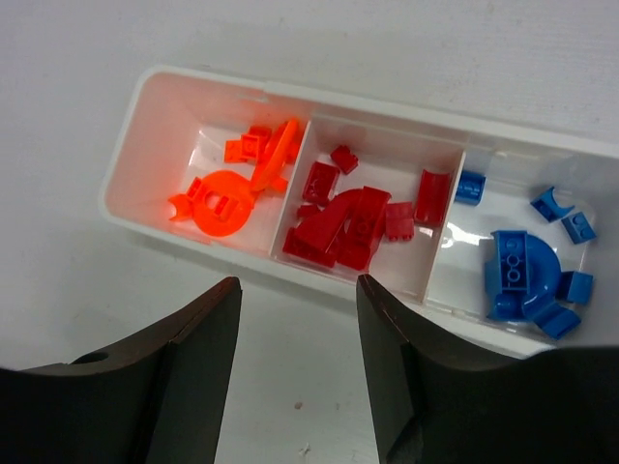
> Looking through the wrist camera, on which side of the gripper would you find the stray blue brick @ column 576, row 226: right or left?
right
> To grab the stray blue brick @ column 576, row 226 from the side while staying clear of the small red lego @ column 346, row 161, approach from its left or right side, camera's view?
right
